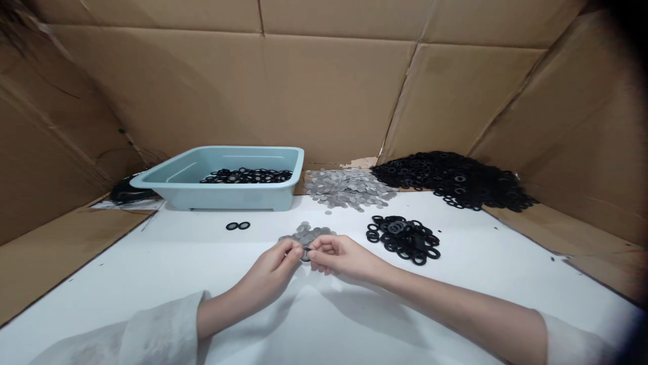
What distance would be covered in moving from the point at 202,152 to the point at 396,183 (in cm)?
58.2

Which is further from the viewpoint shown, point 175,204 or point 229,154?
point 229,154

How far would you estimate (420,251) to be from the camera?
28.8 cm

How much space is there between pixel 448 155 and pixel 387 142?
0.226m

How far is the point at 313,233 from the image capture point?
12.88 inches

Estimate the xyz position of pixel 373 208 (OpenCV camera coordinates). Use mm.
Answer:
(143, 95, 408)

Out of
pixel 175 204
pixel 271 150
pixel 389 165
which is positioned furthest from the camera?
pixel 389 165

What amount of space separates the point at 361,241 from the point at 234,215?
0.287m

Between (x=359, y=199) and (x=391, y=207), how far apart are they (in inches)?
3.22

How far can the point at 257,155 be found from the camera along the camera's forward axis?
1.640ft

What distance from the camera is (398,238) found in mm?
313

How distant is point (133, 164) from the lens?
505mm

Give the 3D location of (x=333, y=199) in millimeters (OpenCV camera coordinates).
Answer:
(43, 69, 433)

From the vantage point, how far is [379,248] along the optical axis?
30.3 cm

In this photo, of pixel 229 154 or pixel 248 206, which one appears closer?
pixel 248 206

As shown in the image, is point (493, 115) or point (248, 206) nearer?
point (248, 206)

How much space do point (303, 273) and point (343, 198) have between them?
0.780 feet

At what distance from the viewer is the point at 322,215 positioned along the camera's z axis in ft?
1.245

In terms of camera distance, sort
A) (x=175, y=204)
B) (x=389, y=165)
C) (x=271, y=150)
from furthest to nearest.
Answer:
(x=389, y=165), (x=271, y=150), (x=175, y=204)

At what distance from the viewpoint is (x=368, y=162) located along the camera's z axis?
66.5cm

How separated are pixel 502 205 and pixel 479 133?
1.073ft

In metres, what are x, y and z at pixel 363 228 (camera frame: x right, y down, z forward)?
(0.098, 0.136, 0.344)

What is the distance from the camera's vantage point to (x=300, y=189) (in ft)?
1.551
